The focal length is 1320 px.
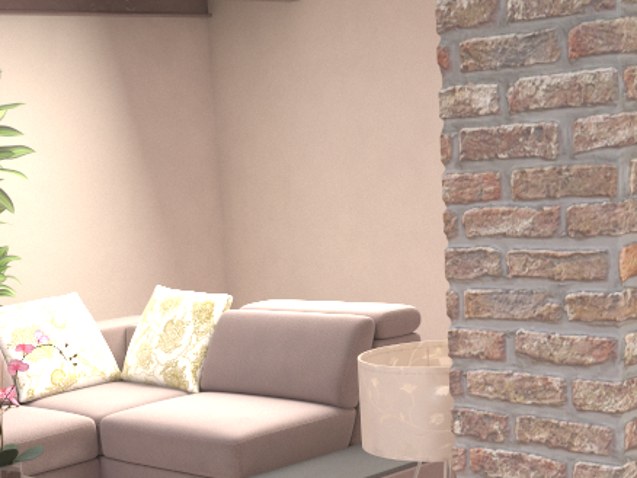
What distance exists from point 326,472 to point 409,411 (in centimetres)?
164

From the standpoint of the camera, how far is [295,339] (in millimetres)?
5012

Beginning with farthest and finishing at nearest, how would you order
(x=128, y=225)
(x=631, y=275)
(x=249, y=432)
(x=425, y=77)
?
(x=128, y=225), (x=425, y=77), (x=249, y=432), (x=631, y=275)

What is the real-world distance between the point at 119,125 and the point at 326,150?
1.09m

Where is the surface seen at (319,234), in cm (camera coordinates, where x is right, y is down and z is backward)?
(0, -1, -709)

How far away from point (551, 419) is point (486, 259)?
0.33 metres

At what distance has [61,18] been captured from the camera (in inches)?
269

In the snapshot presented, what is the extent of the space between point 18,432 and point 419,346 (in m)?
2.08

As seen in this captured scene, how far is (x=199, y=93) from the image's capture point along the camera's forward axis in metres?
7.49

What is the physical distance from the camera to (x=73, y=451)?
191 inches

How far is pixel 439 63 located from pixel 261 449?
216cm

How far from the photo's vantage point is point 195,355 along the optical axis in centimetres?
534

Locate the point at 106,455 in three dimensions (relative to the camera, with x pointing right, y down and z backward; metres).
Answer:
(-0.80, 0.81, -4.91)

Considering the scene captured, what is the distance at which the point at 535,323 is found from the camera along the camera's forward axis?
2.52 meters

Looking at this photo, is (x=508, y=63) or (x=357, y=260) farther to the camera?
(x=357, y=260)

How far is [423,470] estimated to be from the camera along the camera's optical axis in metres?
4.52

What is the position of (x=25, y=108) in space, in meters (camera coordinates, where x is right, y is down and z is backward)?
(-1.45, -0.63, -6.67)

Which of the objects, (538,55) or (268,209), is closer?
(538,55)

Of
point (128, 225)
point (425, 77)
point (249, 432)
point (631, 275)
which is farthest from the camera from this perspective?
point (128, 225)

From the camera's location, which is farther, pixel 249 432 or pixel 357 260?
pixel 357 260

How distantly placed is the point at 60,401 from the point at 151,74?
2.52 metres

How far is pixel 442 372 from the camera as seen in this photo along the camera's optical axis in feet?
9.22

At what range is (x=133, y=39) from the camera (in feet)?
23.5
